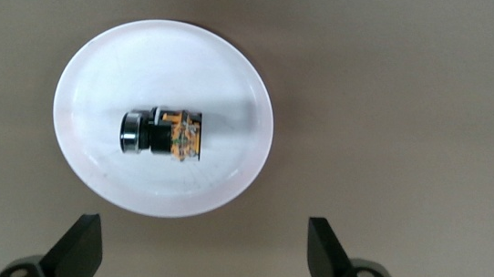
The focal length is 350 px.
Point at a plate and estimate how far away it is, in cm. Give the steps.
Position in the image: (147, 64)
Endpoints: (54, 118), (272, 118)
Apparent span = 272 - 54 = 218 px
Real span ~ 18.3 cm
Depth = focal length * real span / apparent span = 350 * 18.3 / 218 = 29.4 cm
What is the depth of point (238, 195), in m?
0.32
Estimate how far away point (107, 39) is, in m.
0.28
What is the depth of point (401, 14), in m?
0.28
